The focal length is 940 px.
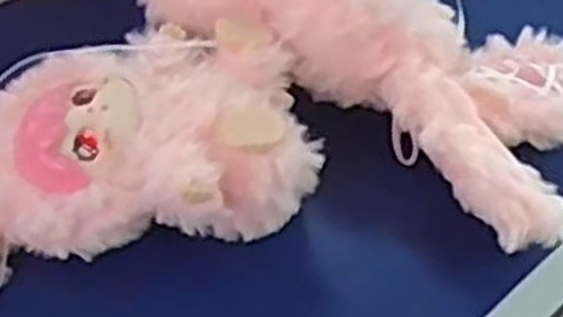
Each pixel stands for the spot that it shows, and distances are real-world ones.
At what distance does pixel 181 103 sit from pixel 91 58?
0.160 feet

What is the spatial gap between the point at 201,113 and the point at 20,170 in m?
0.08

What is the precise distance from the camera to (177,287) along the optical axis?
0.42 meters

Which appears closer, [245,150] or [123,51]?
[245,150]

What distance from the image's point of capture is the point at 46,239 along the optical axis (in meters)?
0.40

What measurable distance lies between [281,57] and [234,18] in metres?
0.03

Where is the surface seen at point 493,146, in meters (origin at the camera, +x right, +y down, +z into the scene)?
(0.092, -0.005, 0.414)

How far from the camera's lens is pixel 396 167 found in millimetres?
450

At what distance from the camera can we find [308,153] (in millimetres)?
399

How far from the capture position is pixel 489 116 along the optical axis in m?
0.45

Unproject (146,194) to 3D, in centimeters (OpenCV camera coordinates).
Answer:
(-5.7, 1.5, 39.4)

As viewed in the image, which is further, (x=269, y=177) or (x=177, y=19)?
(x=177, y=19)

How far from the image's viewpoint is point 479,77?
44.7cm

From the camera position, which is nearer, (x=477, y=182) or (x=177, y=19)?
(x=477, y=182)

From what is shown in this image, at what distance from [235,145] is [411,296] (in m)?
0.10

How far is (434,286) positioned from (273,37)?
0.436 ft

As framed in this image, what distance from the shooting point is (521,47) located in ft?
1.54

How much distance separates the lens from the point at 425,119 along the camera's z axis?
0.41m

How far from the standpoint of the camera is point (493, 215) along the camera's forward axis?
0.40 meters

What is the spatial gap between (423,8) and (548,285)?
13.5 cm

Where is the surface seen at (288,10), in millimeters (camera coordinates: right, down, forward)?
(3, -67, 431)
